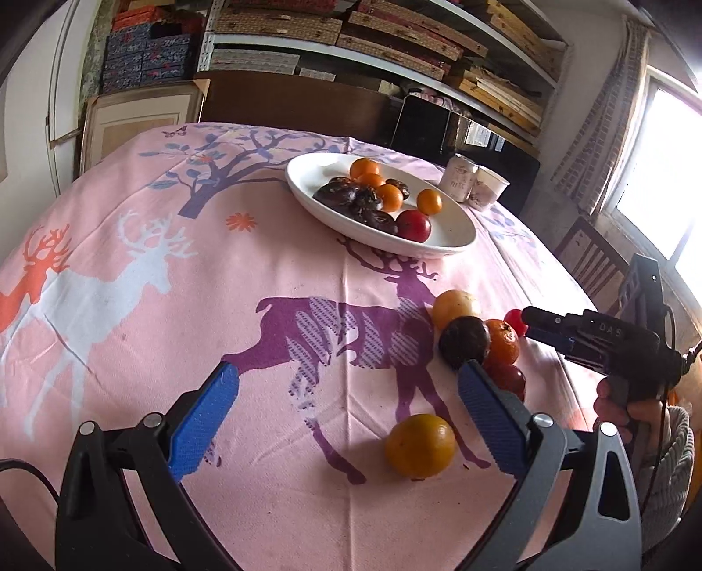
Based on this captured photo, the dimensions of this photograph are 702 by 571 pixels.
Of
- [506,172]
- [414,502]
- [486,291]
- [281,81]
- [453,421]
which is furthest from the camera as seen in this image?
[506,172]

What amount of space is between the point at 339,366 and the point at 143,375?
0.410ft

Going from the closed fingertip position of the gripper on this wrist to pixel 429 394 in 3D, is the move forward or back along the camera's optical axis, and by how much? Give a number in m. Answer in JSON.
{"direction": "forward", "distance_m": 0.039}

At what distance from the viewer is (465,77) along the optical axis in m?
0.95

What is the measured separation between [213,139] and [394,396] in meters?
0.52

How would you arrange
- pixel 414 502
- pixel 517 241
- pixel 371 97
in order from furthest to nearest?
pixel 371 97 → pixel 517 241 → pixel 414 502

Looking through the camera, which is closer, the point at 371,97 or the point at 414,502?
the point at 414,502

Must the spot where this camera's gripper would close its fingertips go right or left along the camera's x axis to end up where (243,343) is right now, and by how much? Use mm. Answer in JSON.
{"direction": "left", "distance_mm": 66}

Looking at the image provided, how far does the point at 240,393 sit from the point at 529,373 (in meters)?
0.24

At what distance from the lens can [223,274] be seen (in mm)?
195

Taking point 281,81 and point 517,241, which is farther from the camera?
point 281,81

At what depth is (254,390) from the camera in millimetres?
140

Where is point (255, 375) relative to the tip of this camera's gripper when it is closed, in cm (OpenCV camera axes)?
(-5.4, 1.6, 1.6)

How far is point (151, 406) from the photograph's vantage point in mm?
109

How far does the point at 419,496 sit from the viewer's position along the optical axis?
0.11 meters

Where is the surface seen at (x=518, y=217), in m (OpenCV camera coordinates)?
(1.116, -0.470, 1.469)

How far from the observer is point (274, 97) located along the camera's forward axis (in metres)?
0.91

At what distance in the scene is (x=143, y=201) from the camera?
22.6 centimetres

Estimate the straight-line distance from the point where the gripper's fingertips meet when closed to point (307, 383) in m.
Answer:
0.04

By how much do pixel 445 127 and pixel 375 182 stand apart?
1024 millimetres

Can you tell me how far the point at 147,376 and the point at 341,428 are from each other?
118 mm

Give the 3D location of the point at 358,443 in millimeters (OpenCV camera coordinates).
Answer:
(6, 86, 133)

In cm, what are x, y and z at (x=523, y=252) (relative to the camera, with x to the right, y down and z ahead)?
(31.3, -6.5, 40.5)

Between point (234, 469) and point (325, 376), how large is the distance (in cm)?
8.0

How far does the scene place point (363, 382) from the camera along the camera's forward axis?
16.5 cm

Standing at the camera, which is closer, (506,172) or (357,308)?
(357,308)

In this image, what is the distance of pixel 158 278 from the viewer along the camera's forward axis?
17.1 cm
